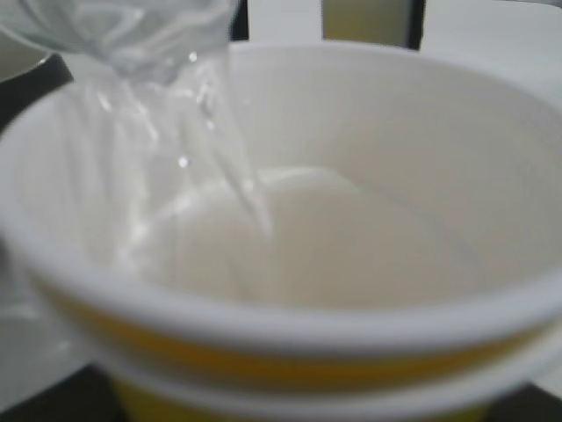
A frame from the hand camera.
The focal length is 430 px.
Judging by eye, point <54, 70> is 9 in from the camera.
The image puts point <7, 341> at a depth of 7 in.
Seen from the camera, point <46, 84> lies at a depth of 8 in.
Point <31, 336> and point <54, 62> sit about 5 in from each other.
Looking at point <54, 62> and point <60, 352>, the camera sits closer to point <60, 352>.
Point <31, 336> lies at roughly 7 in from the camera.
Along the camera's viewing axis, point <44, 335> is 7 in out.
